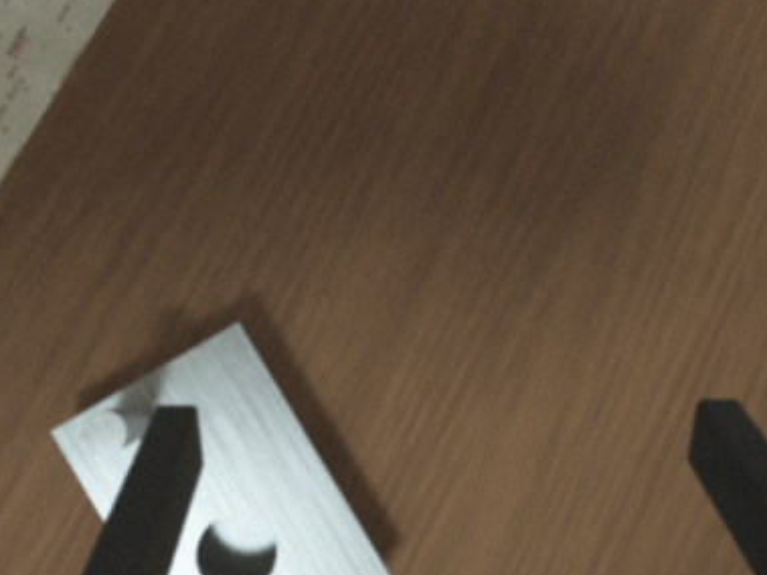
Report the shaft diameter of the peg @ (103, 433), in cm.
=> approx. 1.5 centimetres
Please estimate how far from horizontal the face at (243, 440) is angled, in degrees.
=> approx. 0 degrees
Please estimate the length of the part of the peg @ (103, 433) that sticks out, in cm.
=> approx. 5.7 centimetres
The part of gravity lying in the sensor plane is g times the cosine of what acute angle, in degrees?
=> approx. 79 degrees
